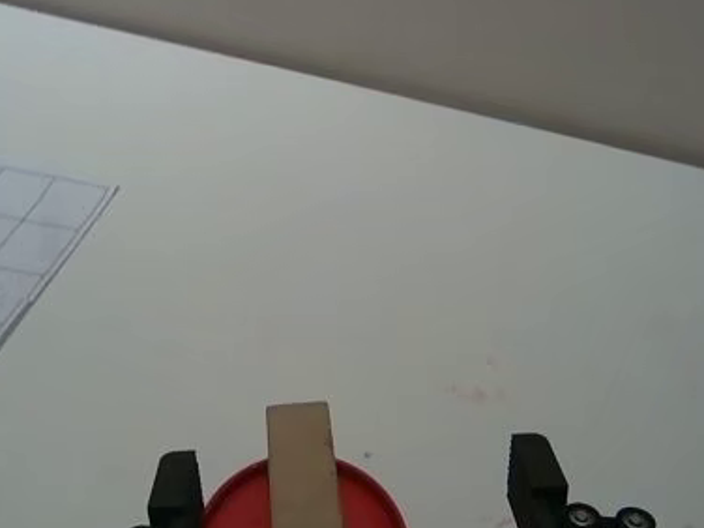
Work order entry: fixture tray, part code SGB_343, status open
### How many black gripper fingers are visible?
Two fingers

### Can you tell if the worktop at x=525, y=278 is more than 16 inches away from the camera? (yes/no)
no

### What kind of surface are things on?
A plain, pale flat surface

### Which is farther from the spot the photo was taken from, the spot at x=49, y=513 or the spot at x=648, y=278?
The spot at x=648, y=278, I'd say.

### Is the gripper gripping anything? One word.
No

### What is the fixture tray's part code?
SGB_343

